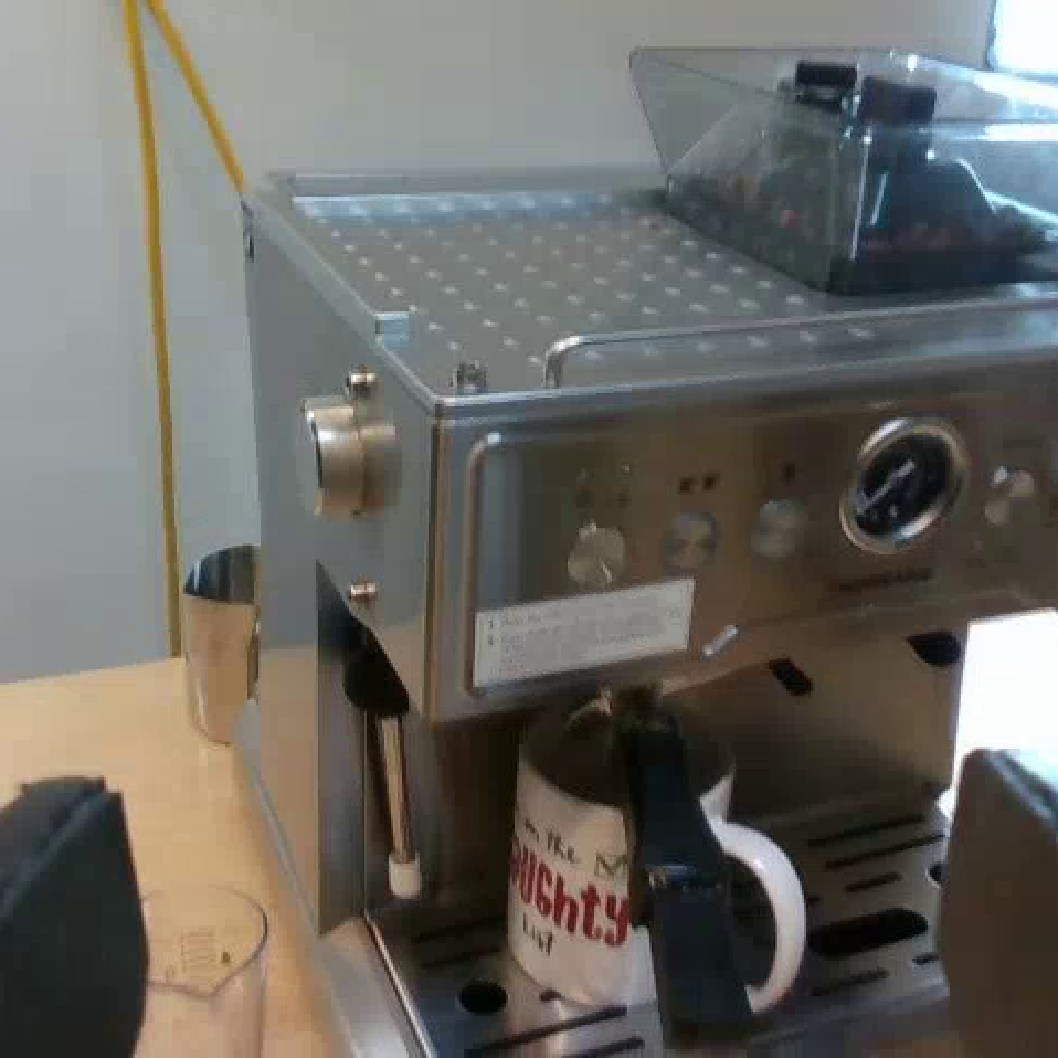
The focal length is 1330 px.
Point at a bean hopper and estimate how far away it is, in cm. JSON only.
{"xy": [889, 166], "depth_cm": 42.1}
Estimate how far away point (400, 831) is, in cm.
51.5
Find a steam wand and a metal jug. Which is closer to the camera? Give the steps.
Steam wand: at (396, 789), depth ≈ 50.6 cm
Metal jug: at (221, 639), depth ≈ 70.6 cm
Compare the depths: 50.6 < 70.6
Closer: steam wand
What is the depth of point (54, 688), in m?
0.779
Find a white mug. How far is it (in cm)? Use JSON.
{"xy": [562, 871], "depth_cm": 48.8}
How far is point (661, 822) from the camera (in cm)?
38.9
